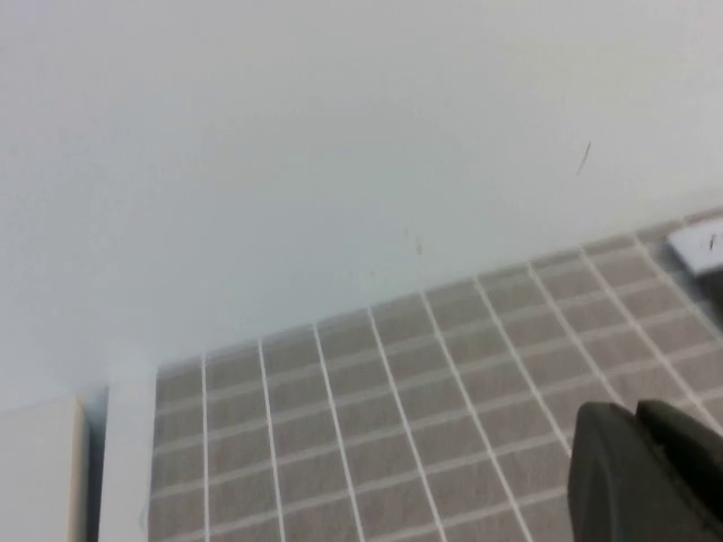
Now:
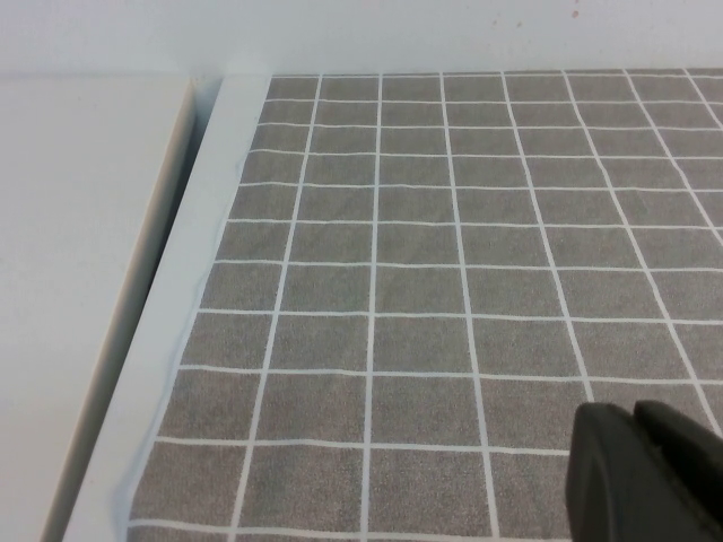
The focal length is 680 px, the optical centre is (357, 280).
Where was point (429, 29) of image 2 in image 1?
[293, 294]
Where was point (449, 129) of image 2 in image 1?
[335, 399]
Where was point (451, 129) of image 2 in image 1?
[337, 398]
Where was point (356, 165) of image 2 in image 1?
[257, 476]
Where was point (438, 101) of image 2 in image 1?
[319, 362]
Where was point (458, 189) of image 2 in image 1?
[357, 483]
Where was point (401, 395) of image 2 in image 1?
out of view
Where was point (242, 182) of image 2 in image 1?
[151, 535]
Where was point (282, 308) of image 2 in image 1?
out of view
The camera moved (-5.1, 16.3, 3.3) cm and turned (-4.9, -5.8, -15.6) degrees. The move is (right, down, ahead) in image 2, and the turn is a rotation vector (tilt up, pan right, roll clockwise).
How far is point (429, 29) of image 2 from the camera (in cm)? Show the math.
Same point in image 1: (293, 294)
Lens distortion: small
Without the rotation = (293, 294) rotated by (4.9, 5.8, 15.6) degrees = (368, 228)
Shift in y = 228 - 29 = 199 px
Pixels from centre = 228 - 280 = -52 px
Depth = (focal length * move down - pixels from centre * move ahead) / shift = (680 * 16.3 - (-52) * 3.3) / 199 = (11084 - (-171.6)) / 199 = 11255.6 / 199 = 56.6 cm
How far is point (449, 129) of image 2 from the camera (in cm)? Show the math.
Same point in image 1: (335, 399)
Lens distortion: small
Without the rotation = (335, 399) rotated by (4.9, 5.8, 15.6) degrees = (380, 340)
Shift in y = 340 - 129 = 211 px
Pixels from centre = 340 - 280 = 60 px
Depth = (focal length * move down - pixels from centre * move ahead) / shift = (680 * 16.3 - 60 * 3.3) / 211 = (11084 - 198) / 211 = 10886 / 211 = 51.6 cm
